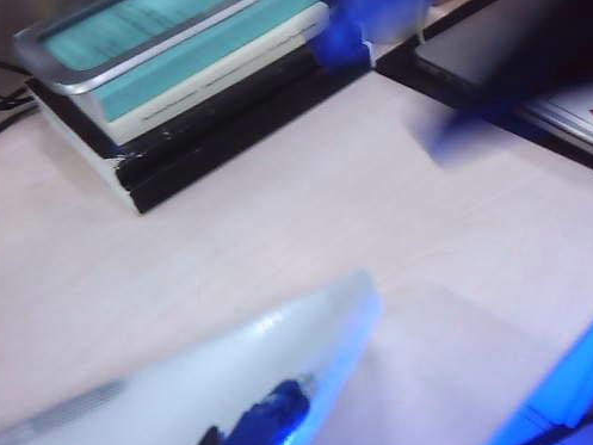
In terms of distance to the camera, between the spot at pixel [228, 19] and the spot at pixel [479, 245] the larger belongs to the spot at pixel [228, 19].
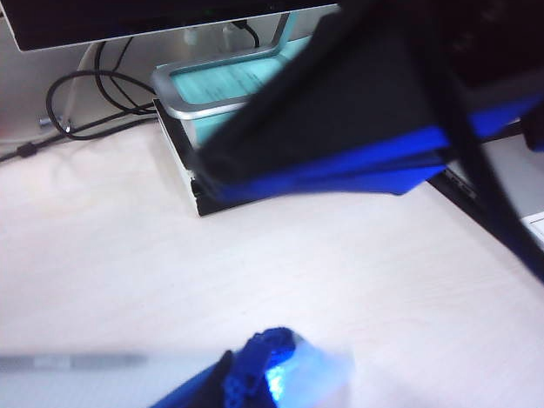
In terms of distance to the camera, between the spot at pixel [486, 367] and the spot at pixel [327, 179] the larger belongs to the spot at pixel [486, 367].
